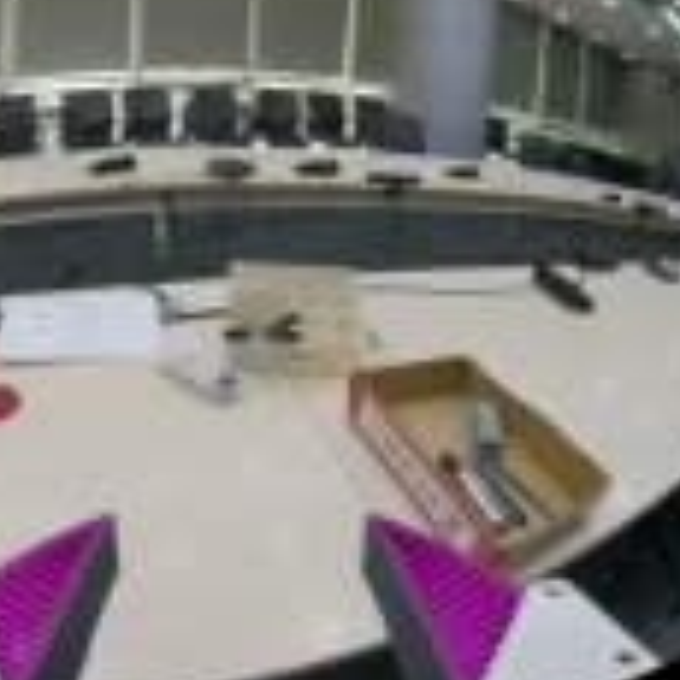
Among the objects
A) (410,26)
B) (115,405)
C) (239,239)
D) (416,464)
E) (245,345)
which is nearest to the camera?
(416,464)

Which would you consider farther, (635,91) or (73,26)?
(635,91)

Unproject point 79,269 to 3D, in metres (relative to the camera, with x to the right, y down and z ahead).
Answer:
(-1.219, -0.338, 2.211)

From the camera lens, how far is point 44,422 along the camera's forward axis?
2.027 ft

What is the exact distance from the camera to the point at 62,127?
3914mm

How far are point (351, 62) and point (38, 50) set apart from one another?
370.6 cm

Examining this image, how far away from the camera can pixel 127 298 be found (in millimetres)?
944

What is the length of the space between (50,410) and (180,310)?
36.4 cm

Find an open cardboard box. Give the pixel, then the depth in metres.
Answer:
(470,440), 0.735 metres

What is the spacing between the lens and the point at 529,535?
50.9 centimetres

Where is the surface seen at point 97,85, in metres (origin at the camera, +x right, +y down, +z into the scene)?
(-2.322, -2.568, 4.294)

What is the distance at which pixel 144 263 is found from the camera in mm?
2372

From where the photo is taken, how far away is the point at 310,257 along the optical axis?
287.2 centimetres

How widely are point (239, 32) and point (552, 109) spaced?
18.574ft

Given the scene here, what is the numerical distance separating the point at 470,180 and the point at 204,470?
8.040 feet

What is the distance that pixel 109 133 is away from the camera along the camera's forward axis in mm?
4173

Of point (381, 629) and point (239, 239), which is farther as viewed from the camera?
point (239, 239)

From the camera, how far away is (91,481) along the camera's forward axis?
54.7 cm
